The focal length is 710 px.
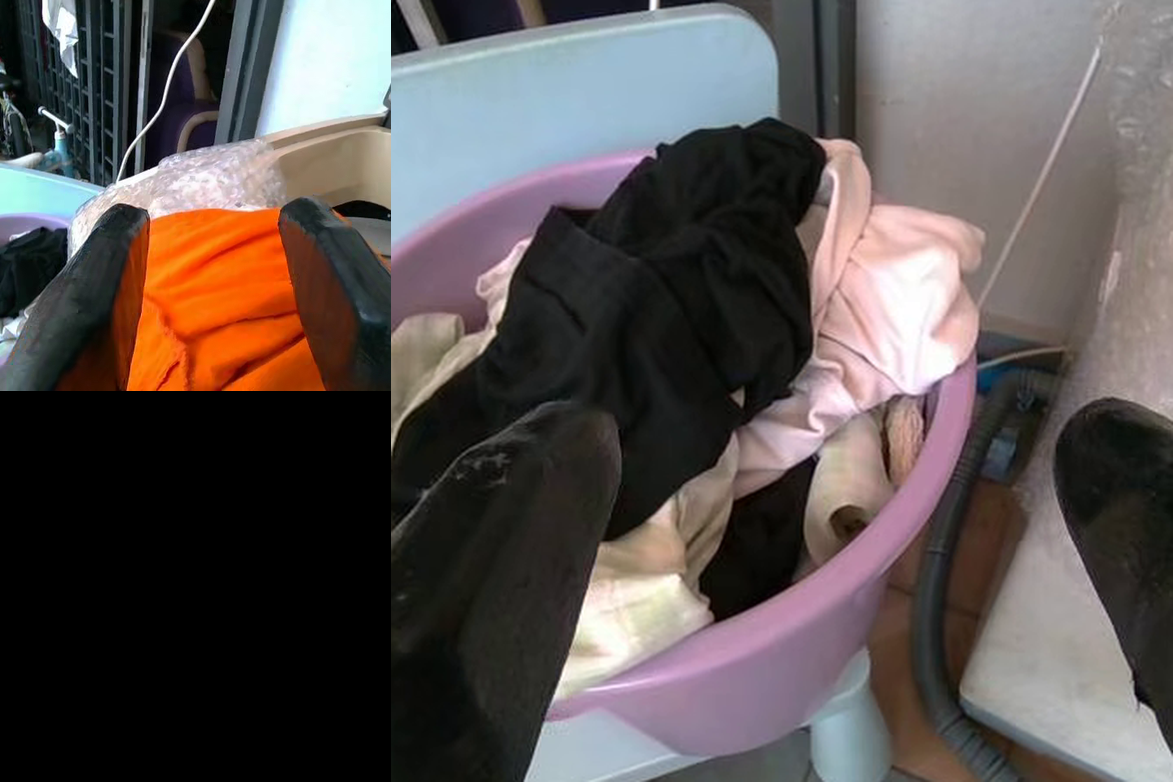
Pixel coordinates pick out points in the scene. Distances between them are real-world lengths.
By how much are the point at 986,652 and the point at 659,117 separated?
510mm

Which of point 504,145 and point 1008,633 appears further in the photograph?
point 1008,633

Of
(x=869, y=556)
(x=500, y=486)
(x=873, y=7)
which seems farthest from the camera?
(x=873, y=7)

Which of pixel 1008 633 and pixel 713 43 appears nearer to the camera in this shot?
pixel 713 43

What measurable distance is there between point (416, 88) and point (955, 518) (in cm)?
72.1

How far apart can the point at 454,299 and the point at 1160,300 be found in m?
0.376

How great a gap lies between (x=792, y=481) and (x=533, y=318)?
153 mm

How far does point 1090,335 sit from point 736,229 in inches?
6.55

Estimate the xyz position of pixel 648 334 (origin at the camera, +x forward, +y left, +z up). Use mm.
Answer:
(296, 55, 23)

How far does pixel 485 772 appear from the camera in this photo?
0.215 ft

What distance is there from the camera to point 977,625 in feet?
2.715

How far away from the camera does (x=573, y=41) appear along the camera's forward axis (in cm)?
41.8

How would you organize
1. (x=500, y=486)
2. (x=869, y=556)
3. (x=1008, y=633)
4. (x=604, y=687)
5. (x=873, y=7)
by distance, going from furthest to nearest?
1. (x=873, y=7)
2. (x=1008, y=633)
3. (x=869, y=556)
4. (x=604, y=687)
5. (x=500, y=486)

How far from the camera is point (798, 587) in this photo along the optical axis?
0.824 feet

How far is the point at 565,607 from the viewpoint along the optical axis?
84 millimetres

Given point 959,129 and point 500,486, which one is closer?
point 500,486

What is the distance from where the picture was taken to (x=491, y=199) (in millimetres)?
423

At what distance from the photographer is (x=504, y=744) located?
6.8cm

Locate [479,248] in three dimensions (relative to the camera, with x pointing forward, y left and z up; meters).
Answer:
(0.431, 0.182, 0.085)

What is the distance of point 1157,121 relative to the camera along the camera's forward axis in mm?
242

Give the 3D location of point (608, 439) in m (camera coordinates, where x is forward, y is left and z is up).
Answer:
(0.102, 0.025, -0.007)

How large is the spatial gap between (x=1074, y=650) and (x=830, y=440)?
320 millimetres

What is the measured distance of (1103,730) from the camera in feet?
1.987
